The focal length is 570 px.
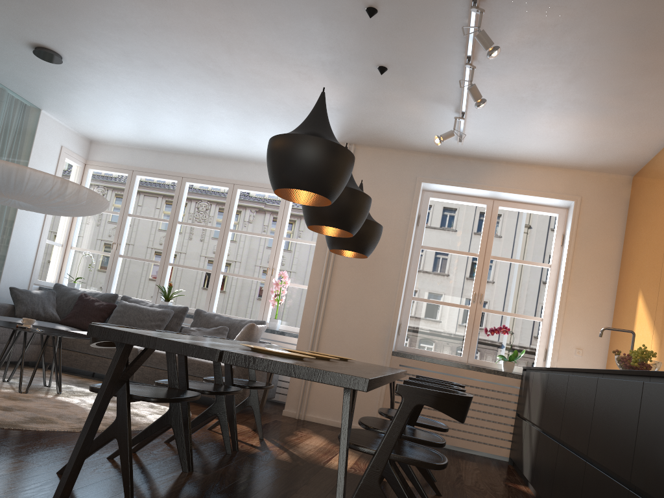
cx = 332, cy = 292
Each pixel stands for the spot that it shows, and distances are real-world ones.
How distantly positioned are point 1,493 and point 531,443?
3.42 metres

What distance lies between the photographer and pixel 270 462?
11.4ft

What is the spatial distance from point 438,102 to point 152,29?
87.4 inches

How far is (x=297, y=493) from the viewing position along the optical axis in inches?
114

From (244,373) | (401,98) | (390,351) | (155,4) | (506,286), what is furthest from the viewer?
(506,286)

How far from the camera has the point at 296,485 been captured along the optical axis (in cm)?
305

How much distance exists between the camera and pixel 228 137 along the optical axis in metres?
6.29

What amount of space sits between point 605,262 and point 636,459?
3554 mm

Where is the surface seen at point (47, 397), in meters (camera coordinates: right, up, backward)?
(-2.06, -0.77, -4.16)

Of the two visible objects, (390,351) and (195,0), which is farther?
(390,351)

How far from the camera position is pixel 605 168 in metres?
5.21

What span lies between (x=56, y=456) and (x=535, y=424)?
314 cm

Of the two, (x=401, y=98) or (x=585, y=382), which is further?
(x=401, y=98)

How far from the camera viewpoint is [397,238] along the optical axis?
221 inches

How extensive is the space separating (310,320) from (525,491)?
254 cm

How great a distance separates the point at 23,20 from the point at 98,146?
307 cm

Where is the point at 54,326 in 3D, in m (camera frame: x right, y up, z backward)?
(-2.80, -0.35, -5.80)

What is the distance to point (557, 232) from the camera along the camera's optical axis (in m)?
5.58

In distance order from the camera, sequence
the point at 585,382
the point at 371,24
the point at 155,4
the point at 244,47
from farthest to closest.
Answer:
the point at 244,47, the point at 155,4, the point at 371,24, the point at 585,382

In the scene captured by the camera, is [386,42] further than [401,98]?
No

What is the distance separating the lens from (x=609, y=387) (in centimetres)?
256

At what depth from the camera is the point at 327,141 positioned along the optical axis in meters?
2.49

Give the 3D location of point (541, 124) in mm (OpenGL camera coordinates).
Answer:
(1668, 1335, -4559)
